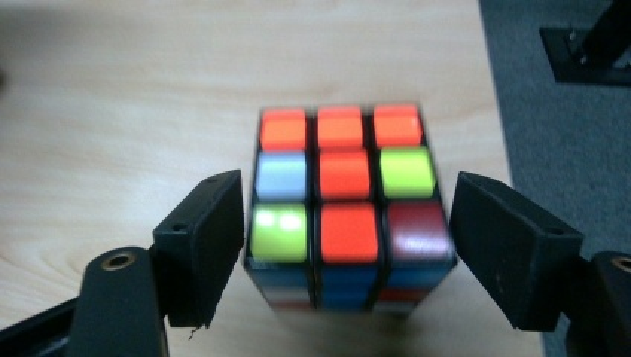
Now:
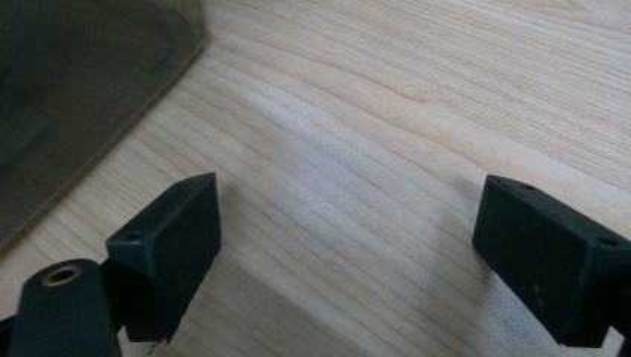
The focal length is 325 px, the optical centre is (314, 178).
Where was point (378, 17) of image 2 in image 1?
[121, 39]
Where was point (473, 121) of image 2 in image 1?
[174, 72]
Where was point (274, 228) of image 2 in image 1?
[60, 154]
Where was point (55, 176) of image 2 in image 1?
out of view
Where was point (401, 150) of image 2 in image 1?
[132, 98]
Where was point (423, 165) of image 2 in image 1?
[144, 101]
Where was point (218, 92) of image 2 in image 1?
[20, 106]
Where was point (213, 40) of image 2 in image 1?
[13, 81]
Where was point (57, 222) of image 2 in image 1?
out of view
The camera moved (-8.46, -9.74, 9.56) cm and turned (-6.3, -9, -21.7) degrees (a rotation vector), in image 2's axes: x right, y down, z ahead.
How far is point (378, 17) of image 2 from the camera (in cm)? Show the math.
Same point in image 1: (121, 39)
Lens distortion: small
With the camera's turn undone = (121, 39) rotated by (6.3, 9, 21.7) degrees = (243, -48)
Disparity in x = 243 − 378 = -135 px
Pixels from centre = 243 − 314 = -71 px
Depth = (focal length × move right − pixels from centre × move ahead) / disparity = (325 × (-8.46) − (-71) × 9.56) / (-135) = (-2749.5 − (-678.76)) / (-135) = -2070.74 / (-135) = 15.3 cm
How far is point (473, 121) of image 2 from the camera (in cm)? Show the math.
Same point in image 1: (174, 72)
Lens distortion: small
With the camera's turn undone = (174, 72) rotated by (6.3, 9, 21.7) degrees = (280, 1)
Disparity in x = 280 − 473 = -193 px
Pixels from centre = 280 − 314 = -34 px
Depth = (focal length × move right − pixels from centre × move ahead) / disparity = (325 × (-8.46) − (-34) × 9.56) / (-193) = (-2749.5 − (-325.04)) / (-193) = -2424.46 / (-193) = 12.6 cm
